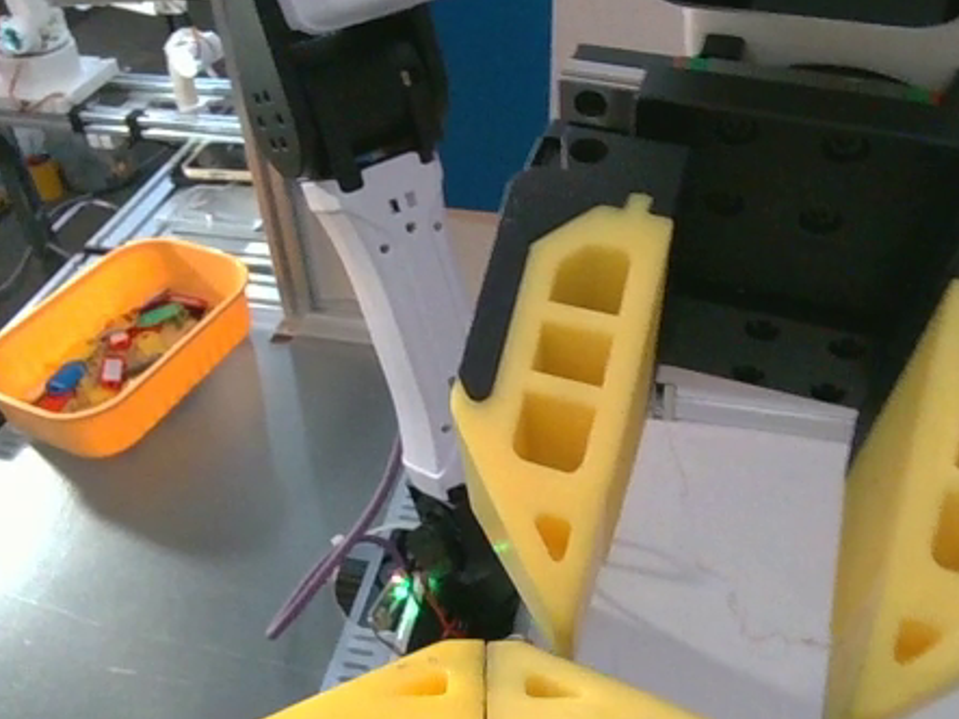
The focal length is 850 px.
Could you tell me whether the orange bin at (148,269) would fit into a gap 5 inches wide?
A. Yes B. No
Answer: B
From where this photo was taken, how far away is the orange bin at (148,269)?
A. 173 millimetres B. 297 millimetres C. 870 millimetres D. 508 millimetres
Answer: C
